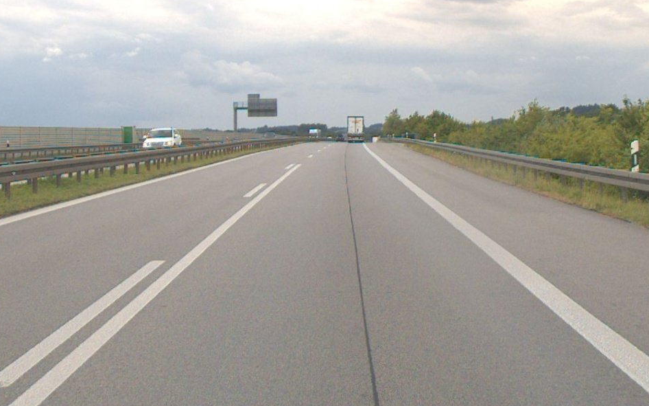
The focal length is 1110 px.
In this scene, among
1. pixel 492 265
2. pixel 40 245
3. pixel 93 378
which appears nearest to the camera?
pixel 93 378

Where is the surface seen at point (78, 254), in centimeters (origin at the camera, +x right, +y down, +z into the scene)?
(-295, 58, 1349)

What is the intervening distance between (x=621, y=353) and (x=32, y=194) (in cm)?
1794

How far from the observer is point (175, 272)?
466 inches

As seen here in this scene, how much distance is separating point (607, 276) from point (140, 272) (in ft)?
16.2

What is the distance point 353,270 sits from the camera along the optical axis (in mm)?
12088

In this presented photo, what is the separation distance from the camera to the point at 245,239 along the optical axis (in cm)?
1517

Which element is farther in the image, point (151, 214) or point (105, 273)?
point (151, 214)

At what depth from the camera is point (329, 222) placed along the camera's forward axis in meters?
18.1

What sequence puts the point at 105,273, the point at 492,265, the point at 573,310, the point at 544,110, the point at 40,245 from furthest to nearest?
the point at 544,110 → the point at 40,245 → the point at 492,265 → the point at 105,273 → the point at 573,310

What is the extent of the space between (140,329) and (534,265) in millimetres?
5549

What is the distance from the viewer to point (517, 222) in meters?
18.3

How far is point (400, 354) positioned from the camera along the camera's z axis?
767 centimetres

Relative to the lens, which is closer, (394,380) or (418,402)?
(418,402)

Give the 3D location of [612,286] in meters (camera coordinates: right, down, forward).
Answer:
(2.84, 0.79, 10.93)

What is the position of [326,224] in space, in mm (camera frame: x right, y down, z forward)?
(41, 322, 17950)

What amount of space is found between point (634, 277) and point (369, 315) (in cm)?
381

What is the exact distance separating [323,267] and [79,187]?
1493 centimetres

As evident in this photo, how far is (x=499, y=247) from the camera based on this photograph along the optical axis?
14457mm

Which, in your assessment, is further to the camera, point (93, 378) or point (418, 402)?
point (93, 378)

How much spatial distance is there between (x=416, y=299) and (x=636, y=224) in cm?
903

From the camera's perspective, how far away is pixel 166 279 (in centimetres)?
1132

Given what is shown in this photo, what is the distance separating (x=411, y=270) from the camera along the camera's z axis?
1214cm
